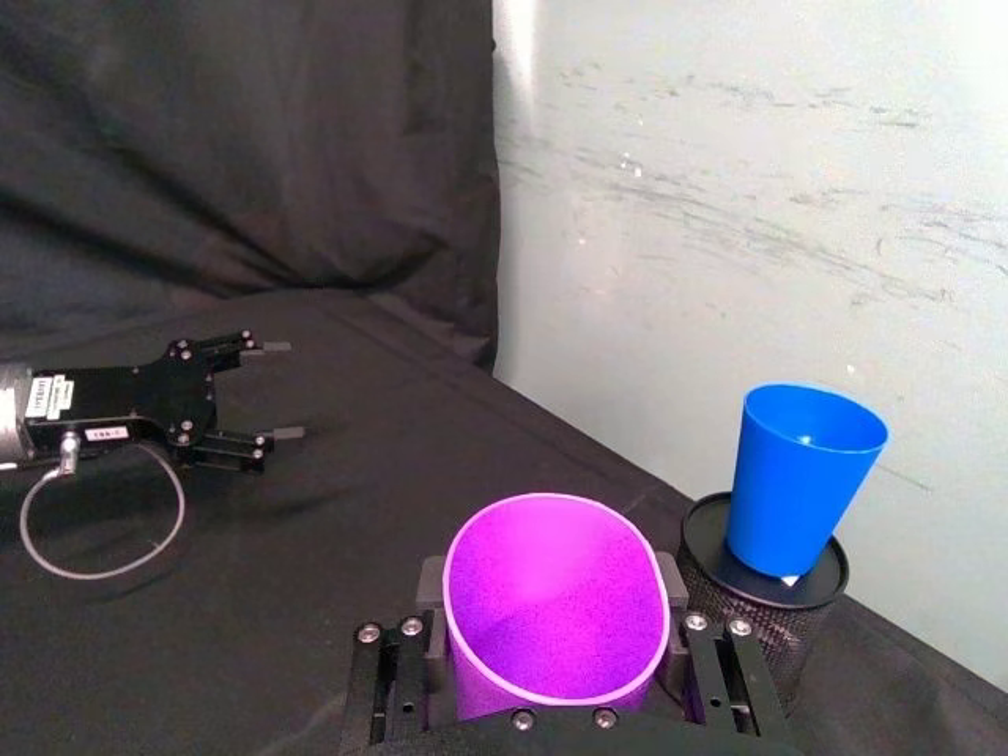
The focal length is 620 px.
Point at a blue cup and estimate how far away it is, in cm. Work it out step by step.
Location: (821, 432)
Opposite edges: (736, 555), (831, 392)
Size in pixels = sqrt((831 - 736)**2 + (555 - 392)**2) = 189 px
True size ~ 9.5 cm
Depth = focal length * true size / size in pixels = 620 * 9.5 / 189 = 31.2 cm
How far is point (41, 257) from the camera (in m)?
0.66
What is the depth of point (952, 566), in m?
0.62
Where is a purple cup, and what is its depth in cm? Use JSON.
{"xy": [555, 589], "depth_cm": 17.1}
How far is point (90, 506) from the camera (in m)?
0.46
